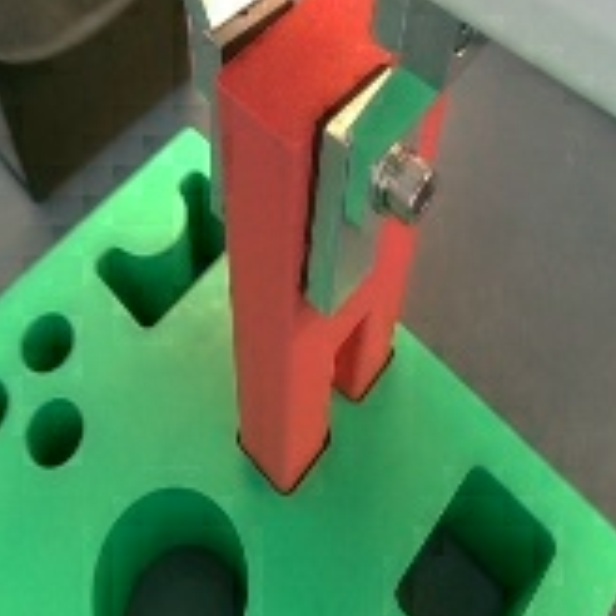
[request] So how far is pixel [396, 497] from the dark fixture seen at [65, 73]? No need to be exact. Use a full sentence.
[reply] The vector from pixel [396, 497] to the dark fixture seen at [65, 73] has a length of 23 cm.
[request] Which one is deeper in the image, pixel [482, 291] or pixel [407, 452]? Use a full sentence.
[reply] From the camera's viewpoint, the farther of pixel [407, 452] and pixel [482, 291] is pixel [482, 291].
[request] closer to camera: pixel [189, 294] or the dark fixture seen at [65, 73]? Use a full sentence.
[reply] In the depth comparison of pixel [189, 294] and the dark fixture seen at [65, 73], the closer one is pixel [189, 294].
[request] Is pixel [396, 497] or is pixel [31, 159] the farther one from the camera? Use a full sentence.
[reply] Measured from the camera, the farther of pixel [396, 497] and pixel [31, 159] is pixel [31, 159].
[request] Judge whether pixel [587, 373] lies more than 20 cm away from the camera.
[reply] yes
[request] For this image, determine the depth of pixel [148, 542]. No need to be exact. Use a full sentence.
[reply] Along the camera's viewing axis, pixel [148, 542] is 23 cm out.
